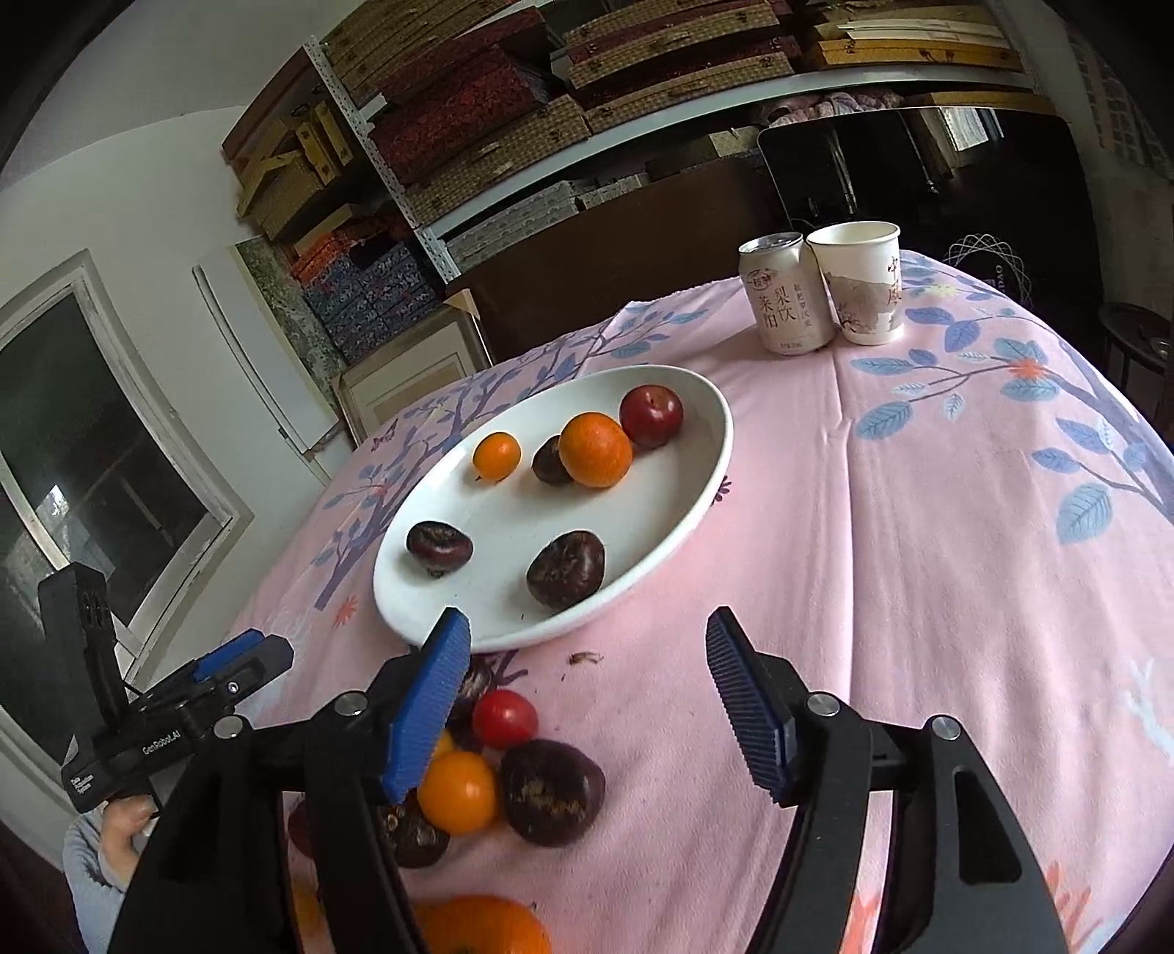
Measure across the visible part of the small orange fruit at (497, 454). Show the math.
Actual span ≈ 4.0 cm
Edges: (478, 474), (514, 438)
Apparent span = √((514 − 478)² + (474 − 438)²) = 51 px
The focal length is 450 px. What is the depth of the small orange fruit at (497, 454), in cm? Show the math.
Depth = focal length × actual span ÷ apparent span = 450 × 4.0 ÷ 51 = 35.3 cm
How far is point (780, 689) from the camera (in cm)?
7.9
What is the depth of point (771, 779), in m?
0.07
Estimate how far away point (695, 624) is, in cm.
19.2
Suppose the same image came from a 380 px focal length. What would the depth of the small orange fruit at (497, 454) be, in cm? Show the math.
Depth = focal length × actual span ÷ apparent span = 380 × 4.0 ÷ 51 = 29.8 cm
